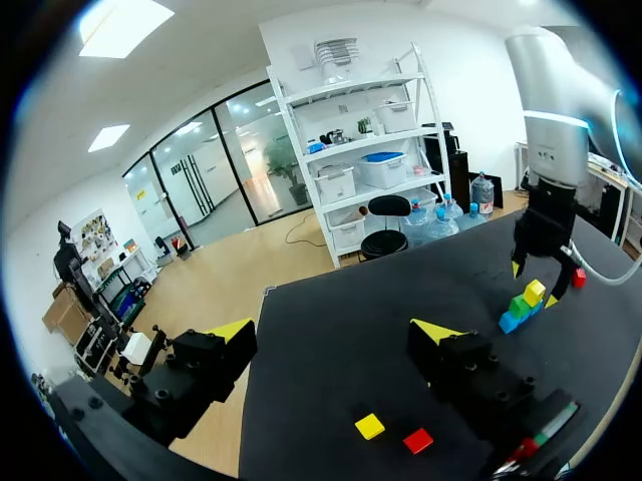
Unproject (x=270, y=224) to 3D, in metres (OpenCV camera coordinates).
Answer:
(-0.980, -0.319, 3.317)

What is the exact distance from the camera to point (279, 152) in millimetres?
2889

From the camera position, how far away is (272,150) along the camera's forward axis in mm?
2861

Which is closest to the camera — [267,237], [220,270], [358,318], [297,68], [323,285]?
[358,318]

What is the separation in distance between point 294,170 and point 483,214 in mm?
2638

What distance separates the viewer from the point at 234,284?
6.898ft

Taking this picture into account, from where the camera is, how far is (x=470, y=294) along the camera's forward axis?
0.368 m

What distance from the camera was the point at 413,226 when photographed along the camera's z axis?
56.87 inches

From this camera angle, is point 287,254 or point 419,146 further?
point 287,254

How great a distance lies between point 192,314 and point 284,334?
2.019 meters

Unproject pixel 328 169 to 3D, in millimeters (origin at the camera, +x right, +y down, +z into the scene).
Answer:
(-18, -589, 1589)

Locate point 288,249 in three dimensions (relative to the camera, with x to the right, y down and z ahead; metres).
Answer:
(-0.500, 0.051, 2.457)

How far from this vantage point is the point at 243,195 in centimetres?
314.2

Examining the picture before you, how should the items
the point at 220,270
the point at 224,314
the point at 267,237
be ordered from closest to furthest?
the point at 224,314 < the point at 220,270 < the point at 267,237

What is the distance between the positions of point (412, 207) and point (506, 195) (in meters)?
1.771

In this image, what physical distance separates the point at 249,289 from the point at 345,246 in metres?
1.046

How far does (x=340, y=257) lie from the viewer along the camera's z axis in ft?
6.338

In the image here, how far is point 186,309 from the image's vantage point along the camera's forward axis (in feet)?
6.244

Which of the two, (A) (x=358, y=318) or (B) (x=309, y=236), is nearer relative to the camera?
(A) (x=358, y=318)

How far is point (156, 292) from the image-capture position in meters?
2.444

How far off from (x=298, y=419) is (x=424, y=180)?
1.725 metres

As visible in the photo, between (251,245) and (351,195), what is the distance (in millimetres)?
1846

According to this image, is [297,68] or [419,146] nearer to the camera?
[297,68]
